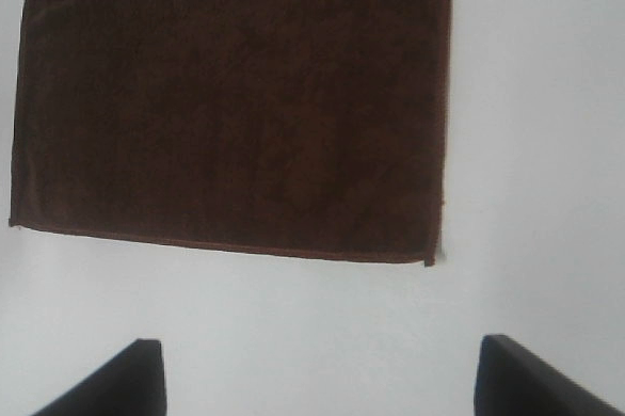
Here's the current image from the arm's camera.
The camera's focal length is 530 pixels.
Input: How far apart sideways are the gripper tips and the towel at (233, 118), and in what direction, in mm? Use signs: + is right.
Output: -48
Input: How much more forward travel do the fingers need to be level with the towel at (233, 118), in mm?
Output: 234
